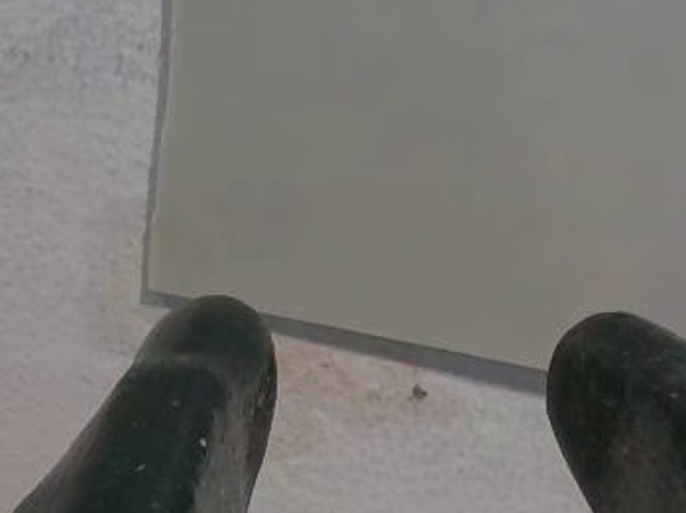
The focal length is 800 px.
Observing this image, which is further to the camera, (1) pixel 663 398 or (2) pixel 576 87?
(2) pixel 576 87

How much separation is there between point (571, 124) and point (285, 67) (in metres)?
0.078

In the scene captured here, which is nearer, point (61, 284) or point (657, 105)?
point (657, 105)

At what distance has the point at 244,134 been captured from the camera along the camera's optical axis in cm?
22.9

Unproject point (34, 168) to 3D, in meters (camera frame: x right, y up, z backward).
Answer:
(-0.093, 0.027, -0.245)

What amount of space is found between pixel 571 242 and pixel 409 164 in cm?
5.0

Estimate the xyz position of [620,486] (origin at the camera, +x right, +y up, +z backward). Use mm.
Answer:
(30, -25, -85)

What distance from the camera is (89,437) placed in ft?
0.227

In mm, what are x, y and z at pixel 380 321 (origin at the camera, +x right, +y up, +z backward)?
(12, -20, -243)

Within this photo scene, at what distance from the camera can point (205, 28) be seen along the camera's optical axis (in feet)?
0.723

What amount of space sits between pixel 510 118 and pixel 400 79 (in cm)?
3.1

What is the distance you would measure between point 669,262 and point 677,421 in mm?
160

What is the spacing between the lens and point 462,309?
0.236m

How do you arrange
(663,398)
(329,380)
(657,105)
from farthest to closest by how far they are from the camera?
1. (329,380)
2. (657,105)
3. (663,398)

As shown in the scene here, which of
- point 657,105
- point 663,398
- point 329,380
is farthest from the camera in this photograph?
point 329,380

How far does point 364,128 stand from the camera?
0.728 feet

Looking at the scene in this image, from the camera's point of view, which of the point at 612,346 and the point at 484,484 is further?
the point at 484,484

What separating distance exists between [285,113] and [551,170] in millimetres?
75

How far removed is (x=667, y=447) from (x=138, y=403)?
4.8cm

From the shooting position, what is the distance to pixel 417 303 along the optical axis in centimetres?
23.8

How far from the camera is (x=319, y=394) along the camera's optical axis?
0.841ft

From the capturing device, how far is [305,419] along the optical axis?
261mm

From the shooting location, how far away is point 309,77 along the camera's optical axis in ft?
0.721
